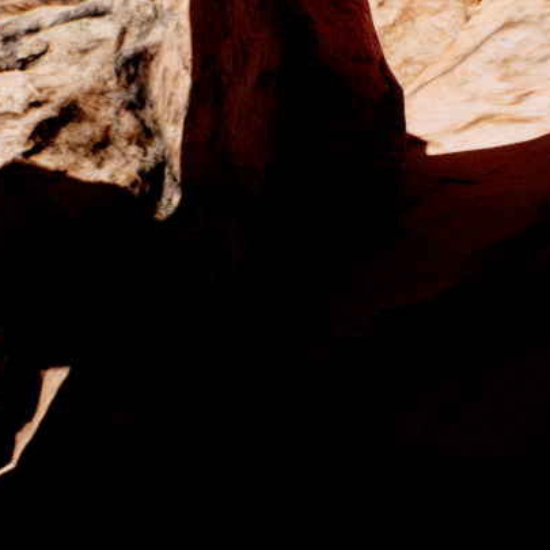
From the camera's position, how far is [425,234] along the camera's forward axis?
475cm

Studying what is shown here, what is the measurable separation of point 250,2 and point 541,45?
804cm

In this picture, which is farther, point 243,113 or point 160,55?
point 160,55

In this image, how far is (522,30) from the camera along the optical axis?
8.86 metres

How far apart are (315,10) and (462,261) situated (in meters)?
2.89

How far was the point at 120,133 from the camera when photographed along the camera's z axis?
6606 millimetres

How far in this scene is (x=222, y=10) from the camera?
5.04m

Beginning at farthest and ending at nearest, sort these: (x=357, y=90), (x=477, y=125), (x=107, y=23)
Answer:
(x=107, y=23)
(x=477, y=125)
(x=357, y=90)

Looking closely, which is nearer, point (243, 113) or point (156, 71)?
point (243, 113)

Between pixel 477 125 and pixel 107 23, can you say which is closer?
pixel 477 125

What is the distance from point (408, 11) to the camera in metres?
11.3

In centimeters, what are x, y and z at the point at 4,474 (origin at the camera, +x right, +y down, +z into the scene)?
(-347, 253, 665)

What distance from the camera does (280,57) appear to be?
12.5ft

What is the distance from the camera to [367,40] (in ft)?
13.5

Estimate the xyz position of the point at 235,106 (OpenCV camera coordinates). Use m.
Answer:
(-0.43, -1.95, 4.85)

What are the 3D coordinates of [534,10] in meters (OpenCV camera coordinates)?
(6.23, -6.37, 8.99)

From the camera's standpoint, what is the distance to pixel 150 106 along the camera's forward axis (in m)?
6.84

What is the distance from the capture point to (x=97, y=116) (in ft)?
21.5

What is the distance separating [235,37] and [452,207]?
10.6ft

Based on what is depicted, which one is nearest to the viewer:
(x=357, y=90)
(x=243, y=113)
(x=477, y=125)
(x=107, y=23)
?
(x=357, y=90)

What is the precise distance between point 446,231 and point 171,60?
4.60 metres

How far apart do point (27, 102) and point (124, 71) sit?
1.46 m

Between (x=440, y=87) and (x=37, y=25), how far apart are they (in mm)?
8681
